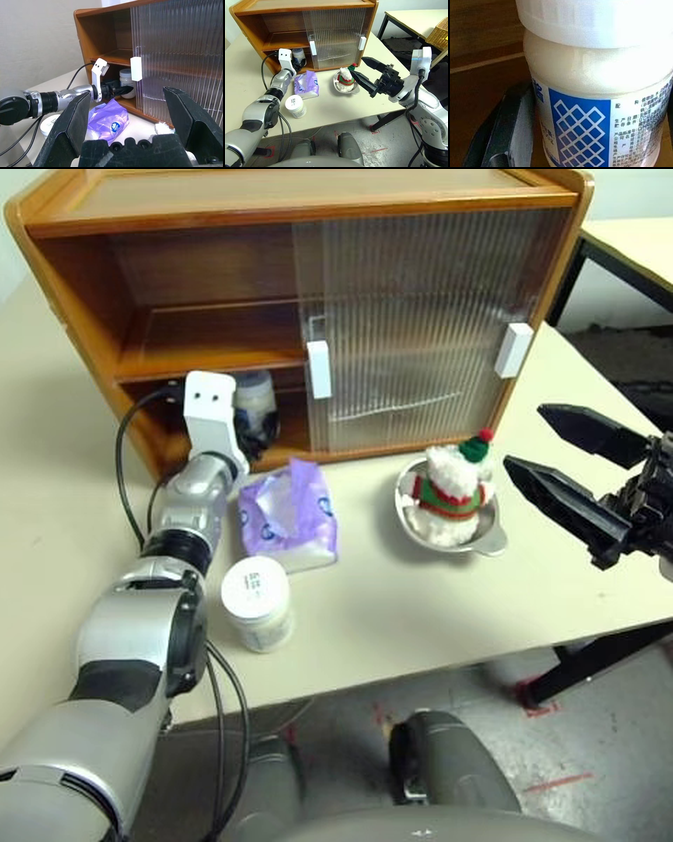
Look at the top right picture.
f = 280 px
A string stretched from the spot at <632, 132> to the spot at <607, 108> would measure 1.5 centimeters.
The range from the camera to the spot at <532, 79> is 9.4 centimeters.
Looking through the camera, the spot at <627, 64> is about 7.4 centimeters away.
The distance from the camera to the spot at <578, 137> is 9.3 centimeters.
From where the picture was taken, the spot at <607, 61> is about 7.4 centimeters away.
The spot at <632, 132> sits 9.0 centimeters from the camera.
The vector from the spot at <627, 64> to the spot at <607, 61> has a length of 0.5 centimeters.
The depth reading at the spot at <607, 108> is 8.2 centimeters.
